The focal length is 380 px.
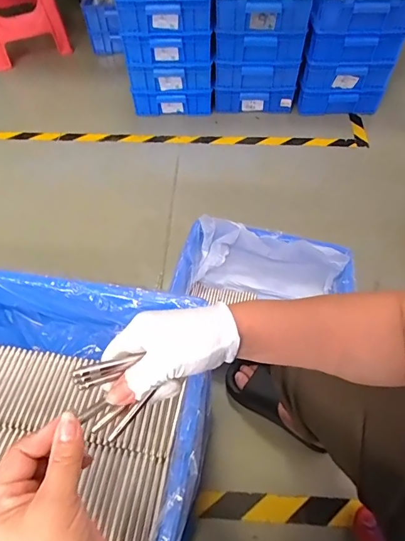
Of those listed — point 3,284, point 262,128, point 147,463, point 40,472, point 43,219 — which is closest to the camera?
point 40,472

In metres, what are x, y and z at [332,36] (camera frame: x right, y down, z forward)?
(0.396, -0.710, 1.081)

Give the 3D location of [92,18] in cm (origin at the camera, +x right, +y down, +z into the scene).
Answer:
(-44.3, -101.4, 142.7)

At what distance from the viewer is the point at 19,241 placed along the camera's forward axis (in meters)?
1.193

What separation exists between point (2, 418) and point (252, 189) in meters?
1.009

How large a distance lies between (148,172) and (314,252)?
1.937 feet

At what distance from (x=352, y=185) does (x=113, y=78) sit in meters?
1.049

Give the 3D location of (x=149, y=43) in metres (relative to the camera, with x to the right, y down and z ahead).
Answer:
(-0.167, -0.707, 1.115)

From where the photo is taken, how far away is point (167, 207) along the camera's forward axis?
1161 millimetres

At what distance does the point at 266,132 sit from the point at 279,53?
27.9cm

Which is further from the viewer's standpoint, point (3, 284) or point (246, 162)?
point (246, 162)

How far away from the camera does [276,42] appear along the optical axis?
3.626ft

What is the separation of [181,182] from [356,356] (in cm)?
95.3

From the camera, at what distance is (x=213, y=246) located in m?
0.976

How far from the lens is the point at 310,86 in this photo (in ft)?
4.112

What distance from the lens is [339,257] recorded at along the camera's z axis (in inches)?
36.13

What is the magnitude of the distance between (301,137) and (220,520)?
43.77 inches

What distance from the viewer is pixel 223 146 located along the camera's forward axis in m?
1.261

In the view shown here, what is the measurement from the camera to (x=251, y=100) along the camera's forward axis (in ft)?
4.300

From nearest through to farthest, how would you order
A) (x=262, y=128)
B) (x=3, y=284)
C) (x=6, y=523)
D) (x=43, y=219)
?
(x=6, y=523) < (x=3, y=284) < (x=43, y=219) < (x=262, y=128)

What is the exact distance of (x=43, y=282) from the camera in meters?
0.555

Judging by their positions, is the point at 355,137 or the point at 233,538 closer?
the point at 233,538
